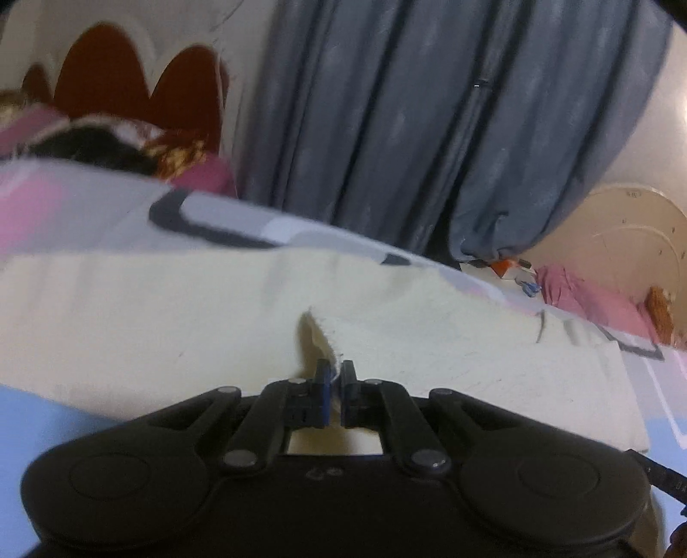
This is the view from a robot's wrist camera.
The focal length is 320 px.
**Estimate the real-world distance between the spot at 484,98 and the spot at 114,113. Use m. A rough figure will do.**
Approx. 1.40m

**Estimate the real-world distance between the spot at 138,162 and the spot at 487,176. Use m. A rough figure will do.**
Approx. 1.06m

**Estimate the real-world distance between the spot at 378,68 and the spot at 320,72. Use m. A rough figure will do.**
Approx. 0.18m

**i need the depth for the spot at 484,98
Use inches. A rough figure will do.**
Approx. 33in

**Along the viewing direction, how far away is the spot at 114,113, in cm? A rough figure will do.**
Approx. 92cm

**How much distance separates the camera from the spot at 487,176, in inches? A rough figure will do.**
Approx. 38in

